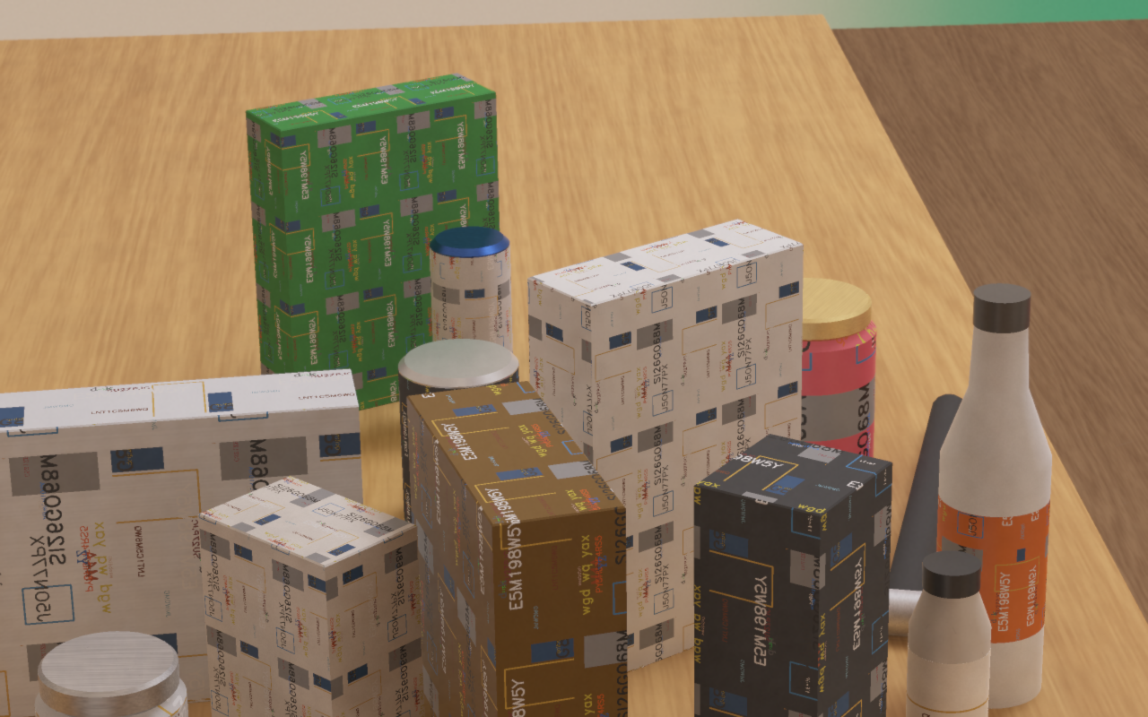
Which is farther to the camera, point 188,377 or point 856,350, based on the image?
point 188,377

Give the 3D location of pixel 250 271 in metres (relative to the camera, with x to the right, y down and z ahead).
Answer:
(-0.250, -0.068, 2.287)

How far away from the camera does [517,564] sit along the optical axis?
1.369m

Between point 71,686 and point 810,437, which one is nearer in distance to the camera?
point 71,686

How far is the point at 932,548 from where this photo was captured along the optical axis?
1.757m

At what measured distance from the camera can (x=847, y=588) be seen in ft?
4.641

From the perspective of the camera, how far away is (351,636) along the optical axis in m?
1.452

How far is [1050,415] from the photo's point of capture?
421.2 cm

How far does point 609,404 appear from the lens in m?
1.590

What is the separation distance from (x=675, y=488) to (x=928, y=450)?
0.971 feet

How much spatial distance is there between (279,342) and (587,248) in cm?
39.6

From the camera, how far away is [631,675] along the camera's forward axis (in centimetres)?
165.6

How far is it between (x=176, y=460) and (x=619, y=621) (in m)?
0.305

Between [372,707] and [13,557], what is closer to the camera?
[372,707]

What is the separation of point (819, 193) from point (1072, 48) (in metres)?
3.668

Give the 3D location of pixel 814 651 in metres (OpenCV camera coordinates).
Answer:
(0.114, 0.139, 1.401)

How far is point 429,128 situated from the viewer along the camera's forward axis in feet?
6.492
